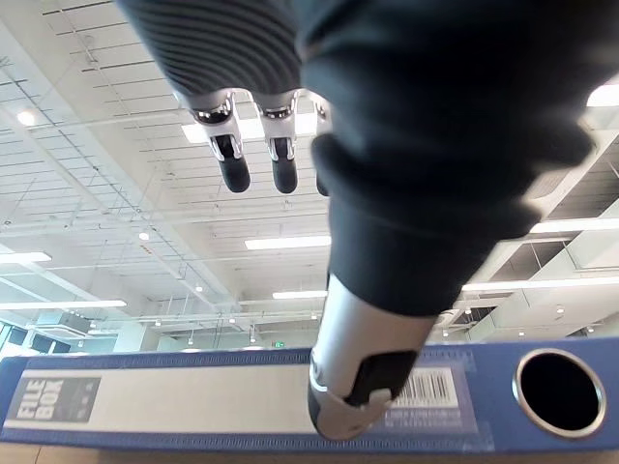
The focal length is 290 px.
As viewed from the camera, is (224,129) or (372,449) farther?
(224,129)

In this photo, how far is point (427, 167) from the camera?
4.8cm

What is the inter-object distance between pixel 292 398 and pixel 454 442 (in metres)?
0.07

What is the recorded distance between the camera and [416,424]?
122 millimetres

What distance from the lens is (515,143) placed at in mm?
49

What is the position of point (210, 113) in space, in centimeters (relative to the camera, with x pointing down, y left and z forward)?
(-4.9, 4.1, 11.3)

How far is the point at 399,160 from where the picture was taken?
5.0 cm

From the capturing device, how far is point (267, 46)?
6.6 cm

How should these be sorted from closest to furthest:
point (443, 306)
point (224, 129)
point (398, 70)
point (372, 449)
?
point (398, 70) → point (443, 306) → point (372, 449) → point (224, 129)

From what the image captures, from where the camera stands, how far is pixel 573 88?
48mm

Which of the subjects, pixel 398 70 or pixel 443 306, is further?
pixel 443 306

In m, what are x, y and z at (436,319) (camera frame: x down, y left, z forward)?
(0.021, -0.031, 0.077)

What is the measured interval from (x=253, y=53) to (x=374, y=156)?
1.57 inches

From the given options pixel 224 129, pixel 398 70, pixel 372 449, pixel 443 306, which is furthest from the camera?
pixel 224 129

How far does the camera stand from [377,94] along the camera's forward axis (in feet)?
0.15

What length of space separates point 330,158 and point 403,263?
2.7 centimetres

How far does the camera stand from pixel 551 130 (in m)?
0.05

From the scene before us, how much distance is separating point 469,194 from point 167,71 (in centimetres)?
8.3

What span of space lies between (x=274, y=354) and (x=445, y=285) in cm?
10.2

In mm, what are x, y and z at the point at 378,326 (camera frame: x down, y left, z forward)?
(22, -15, 75)

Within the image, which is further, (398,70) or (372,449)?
(372,449)

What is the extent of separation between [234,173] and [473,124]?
0.519 ft

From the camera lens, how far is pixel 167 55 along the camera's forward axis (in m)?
0.07
